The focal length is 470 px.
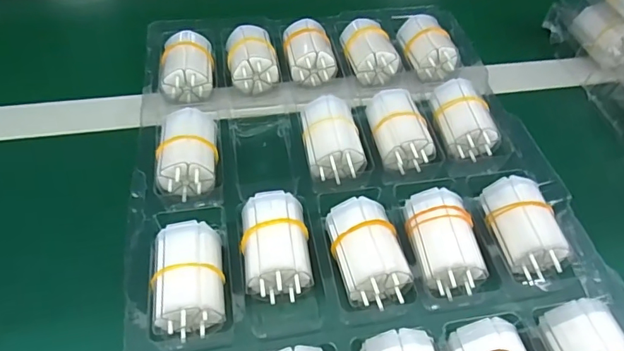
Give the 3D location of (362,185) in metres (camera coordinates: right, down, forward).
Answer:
(0.036, 0.007, 0.335)

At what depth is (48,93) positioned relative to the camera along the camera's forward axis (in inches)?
52.39

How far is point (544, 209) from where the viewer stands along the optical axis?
0.294 m

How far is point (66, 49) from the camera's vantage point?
1482 mm

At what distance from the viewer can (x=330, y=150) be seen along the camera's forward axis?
0.328 meters

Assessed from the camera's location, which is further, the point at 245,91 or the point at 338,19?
the point at 338,19

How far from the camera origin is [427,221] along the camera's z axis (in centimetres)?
28.7

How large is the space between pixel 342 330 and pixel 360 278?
0.038 meters

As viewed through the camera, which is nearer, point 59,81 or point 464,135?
point 464,135

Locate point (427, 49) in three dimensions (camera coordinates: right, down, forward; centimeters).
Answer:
(9.8, -10.7, 39.6)

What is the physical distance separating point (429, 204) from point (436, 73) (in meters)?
0.157

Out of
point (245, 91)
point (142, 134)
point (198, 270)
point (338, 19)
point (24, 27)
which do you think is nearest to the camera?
point (198, 270)

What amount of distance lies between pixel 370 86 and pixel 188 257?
8.70 inches

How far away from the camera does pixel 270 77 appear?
384mm

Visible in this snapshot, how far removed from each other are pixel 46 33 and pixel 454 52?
4.444 ft

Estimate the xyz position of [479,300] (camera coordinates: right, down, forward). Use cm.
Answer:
(10.5, 7.8, 29.4)

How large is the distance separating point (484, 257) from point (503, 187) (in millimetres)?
53

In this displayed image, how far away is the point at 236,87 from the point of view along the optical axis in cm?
38.6

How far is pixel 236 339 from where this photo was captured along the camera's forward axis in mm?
271

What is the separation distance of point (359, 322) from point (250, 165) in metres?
0.142

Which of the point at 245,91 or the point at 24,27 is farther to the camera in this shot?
the point at 24,27

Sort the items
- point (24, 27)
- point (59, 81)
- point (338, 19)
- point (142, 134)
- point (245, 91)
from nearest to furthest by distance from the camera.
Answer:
point (142, 134) < point (245, 91) < point (338, 19) < point (24, 27) < point (59, 81)

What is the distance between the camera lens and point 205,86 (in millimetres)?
377
